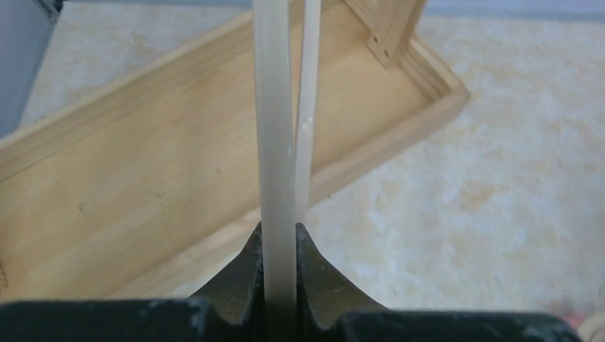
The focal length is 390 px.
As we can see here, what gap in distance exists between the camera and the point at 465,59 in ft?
1.662

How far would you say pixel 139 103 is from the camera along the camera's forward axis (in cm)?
47.3

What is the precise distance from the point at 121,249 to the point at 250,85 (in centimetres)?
24.9

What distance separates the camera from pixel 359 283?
0.406m

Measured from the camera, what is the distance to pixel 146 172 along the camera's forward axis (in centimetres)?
44.7

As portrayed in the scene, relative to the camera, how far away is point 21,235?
0.420 metres

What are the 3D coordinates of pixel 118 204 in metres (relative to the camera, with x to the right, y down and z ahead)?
(-0.211, 0.039, 0.433)

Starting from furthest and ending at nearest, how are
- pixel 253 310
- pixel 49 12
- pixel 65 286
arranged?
pixel 49 12 → pixel 65 286 → pixel 253 310

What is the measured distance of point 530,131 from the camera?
469 millimetres

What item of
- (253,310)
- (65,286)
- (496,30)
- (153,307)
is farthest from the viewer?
(496,30)

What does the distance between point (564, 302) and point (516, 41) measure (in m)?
0.322

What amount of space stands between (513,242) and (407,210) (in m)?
0.115

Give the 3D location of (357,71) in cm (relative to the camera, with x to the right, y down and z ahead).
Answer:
(6.8, -12.4, 49.5)

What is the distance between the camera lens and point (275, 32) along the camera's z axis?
0.076 meters

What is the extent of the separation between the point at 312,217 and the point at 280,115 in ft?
1.170

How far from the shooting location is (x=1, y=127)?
0.499 meters

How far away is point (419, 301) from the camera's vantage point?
0.399 m

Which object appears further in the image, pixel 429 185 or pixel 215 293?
pixel 429 185

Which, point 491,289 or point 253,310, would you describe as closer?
point 253,310

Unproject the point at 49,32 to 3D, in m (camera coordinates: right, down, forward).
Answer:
(-0.374, -0.205, 0.556)

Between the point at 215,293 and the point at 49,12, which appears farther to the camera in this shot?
the point at 49,12

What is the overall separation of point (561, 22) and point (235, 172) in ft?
1.526

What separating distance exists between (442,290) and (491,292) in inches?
1.92
